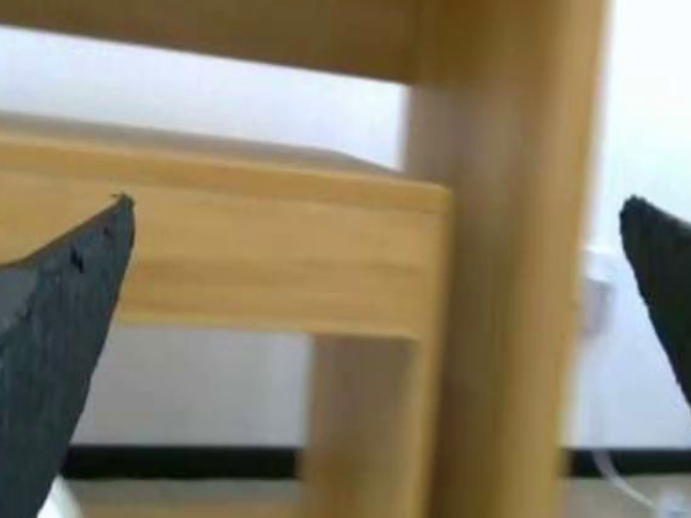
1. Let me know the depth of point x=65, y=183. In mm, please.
~387mm
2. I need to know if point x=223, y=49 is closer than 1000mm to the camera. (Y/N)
Y
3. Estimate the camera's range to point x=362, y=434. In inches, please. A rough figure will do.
~24in
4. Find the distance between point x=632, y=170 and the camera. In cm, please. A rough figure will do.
~122cm
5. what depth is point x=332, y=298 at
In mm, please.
~439mm
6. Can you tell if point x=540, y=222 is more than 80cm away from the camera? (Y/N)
N
